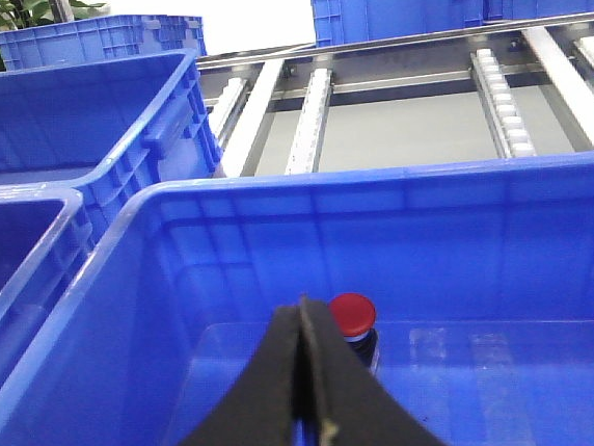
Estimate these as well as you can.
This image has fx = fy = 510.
Q1. Which is the more faraway one, pixel x=290, y=356 or pixel x=158, y=66?
A1. pixel x=158, y=66

Q2. the depth at pixel x=71, y=392?
A2. 30.6 cm

Q3. How much farther into the scene does pixel x=103, y=120 lie than pixel x=174, y=207?
A3. 34.6 cm

